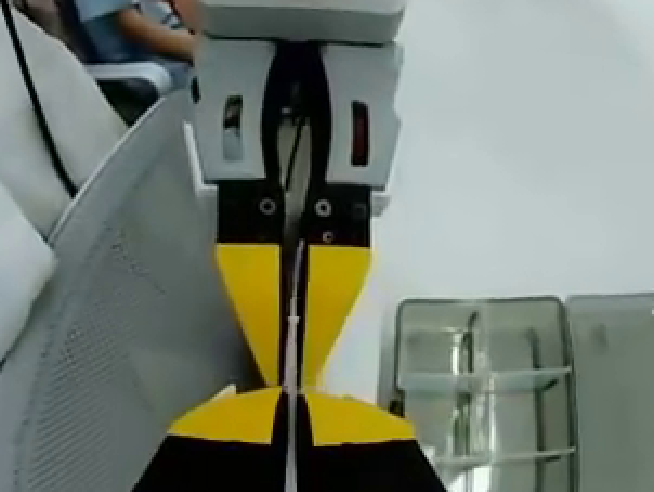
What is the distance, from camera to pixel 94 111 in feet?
0.89

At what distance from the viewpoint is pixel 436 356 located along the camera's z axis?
0.32 meters

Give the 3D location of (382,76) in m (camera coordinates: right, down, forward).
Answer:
(0.021, -0.062, 0.162)

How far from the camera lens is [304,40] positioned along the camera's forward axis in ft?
0.52

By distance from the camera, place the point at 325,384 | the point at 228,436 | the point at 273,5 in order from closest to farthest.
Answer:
the point at 228,436
the point at 273,5
the point at 325,384

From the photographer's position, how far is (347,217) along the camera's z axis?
15.2cm

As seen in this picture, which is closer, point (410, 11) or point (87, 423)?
point (87, 423)

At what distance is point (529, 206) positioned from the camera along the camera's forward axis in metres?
0.37

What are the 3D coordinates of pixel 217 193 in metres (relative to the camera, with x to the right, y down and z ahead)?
(-0.036, -0.017, 0.148)

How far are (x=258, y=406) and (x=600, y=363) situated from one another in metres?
0.27

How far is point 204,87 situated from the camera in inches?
6.06

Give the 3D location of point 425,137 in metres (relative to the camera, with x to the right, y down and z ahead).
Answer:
(0.097, -0.104, 0.430)

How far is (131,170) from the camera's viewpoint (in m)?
0.27

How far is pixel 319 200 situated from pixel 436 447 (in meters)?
0.22

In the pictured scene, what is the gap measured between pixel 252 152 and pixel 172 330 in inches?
7.19

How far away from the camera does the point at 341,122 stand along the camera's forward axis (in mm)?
157

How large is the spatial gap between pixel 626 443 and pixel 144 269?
1.131 feet

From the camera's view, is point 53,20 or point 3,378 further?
point 53,20

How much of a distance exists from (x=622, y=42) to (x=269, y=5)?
0.58 meters

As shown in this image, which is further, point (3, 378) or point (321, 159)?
point (3, 378)

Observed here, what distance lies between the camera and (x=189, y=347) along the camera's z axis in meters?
0.30

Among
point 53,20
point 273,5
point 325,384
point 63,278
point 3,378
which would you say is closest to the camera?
point 273,5

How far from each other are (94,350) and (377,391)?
0.19 metres
